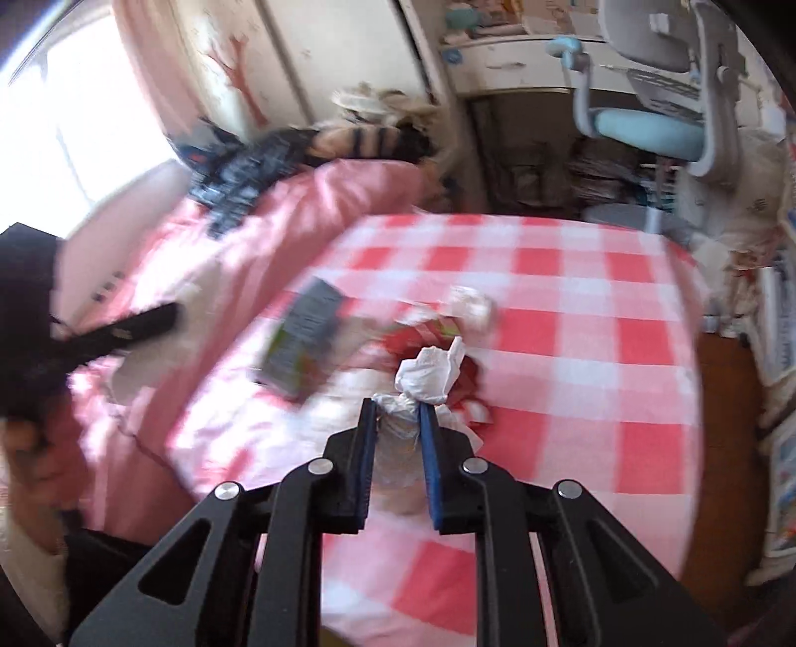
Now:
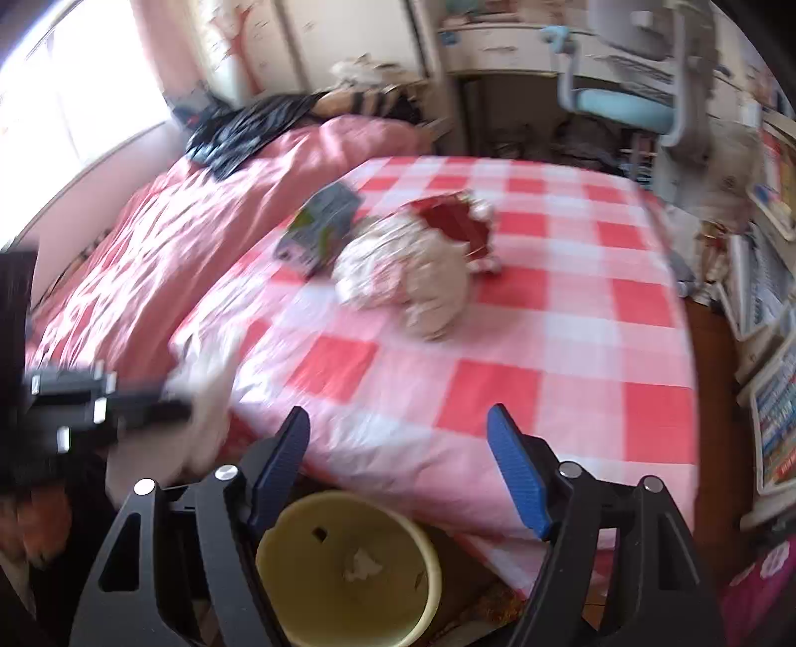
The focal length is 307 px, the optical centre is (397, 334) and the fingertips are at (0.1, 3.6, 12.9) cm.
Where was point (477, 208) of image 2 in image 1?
[475, 309]
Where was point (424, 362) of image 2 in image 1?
[389, 538]
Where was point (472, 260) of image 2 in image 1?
[455, 410]
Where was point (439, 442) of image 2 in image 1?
[394, 620]
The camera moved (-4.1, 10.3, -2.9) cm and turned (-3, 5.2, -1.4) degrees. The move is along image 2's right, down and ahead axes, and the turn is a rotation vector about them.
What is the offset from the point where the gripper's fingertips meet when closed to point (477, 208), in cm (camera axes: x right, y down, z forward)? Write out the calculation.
Match in image 1: (475, 309)
Lens distortion: too large to triangulate
Depth by eye ~ 31.1 cm
Right of the camera ~ 8.8 cm
Down from the camera ~ -13.9 cm
Offset = (right, down, depth) - fingertips = (8.8, -13.9, 31.1) - (0.1, 3.6, 12.9) = (8.7, -17.5, 18.2) cm
Between the fingers? no
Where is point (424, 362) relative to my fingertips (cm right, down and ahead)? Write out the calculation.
Match in image 1: (389, 538)
Lens distortion: too large to triangulate
Depth by eye ~ 20.0 cm
Right of the camera = (x - centre x) * depth / focal length = (424 - 397) * 20.0 / 307 = 1.8 cm
Down from the camera = (y - centre y) * depth / focal length = (362 - 334) * 20.0 / 307 = 1.8 cm
Offset = (right, down, depth) - fingertips = (1.8, 1.8, 20.0) - (0.1, 3.6, 12.9) = (1.7, -1.8, 7.1) cm
Between the fingers? no
